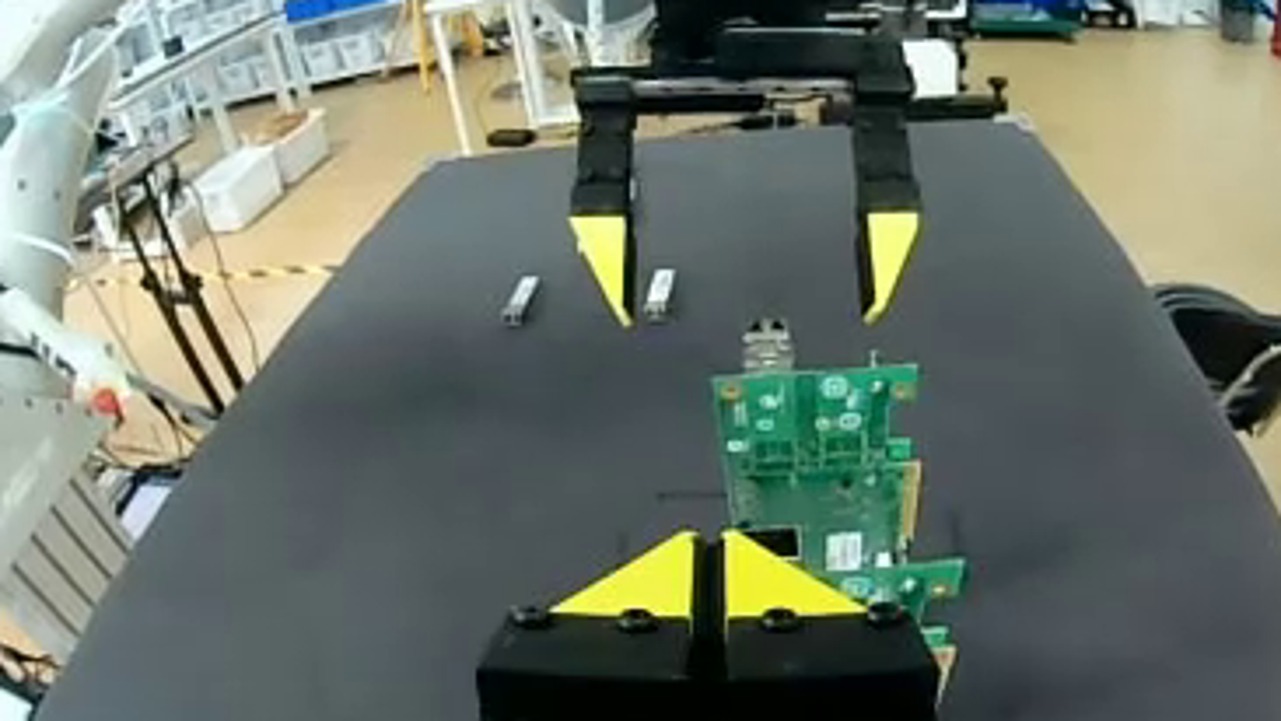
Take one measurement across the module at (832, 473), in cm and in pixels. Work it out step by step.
Actual size ~ 6.5 cm
Opposite edges: (730, 499), (910, 455)
Size in the image = sqrt((910 - 730)**2 + (499 - 455)**2) = 185 px
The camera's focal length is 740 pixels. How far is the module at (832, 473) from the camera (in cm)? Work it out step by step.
Distance from the camera = focal length * actual size / size in the image = 740 * 6.5 / 185 = 26.0 cm
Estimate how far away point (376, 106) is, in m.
3.76
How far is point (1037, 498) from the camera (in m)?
0.34
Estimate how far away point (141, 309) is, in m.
2.16
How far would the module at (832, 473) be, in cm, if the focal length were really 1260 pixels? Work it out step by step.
Distance from the camera = focal length * actual size / size in the image = 1260 * 6.5 / 185 = 44.3 cm
